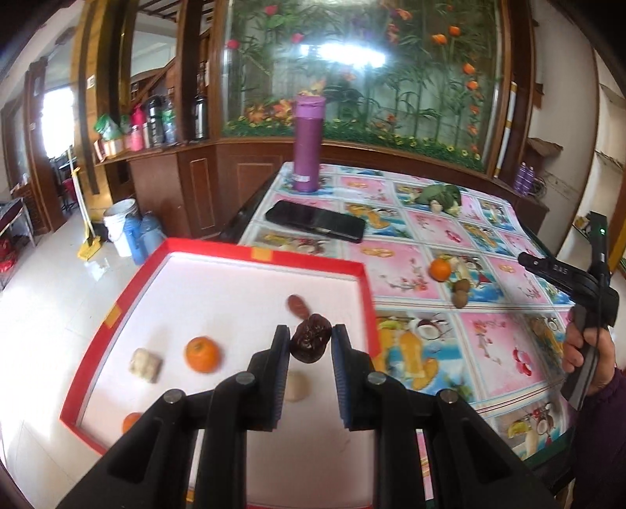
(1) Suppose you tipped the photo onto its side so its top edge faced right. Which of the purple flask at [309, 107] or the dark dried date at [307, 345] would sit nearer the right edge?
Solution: The purple flask.
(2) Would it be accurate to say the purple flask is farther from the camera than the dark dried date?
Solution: Yes.
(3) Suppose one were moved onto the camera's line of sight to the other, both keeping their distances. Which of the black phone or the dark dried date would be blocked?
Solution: The black phone.
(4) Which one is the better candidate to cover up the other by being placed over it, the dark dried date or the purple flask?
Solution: The purple flask.
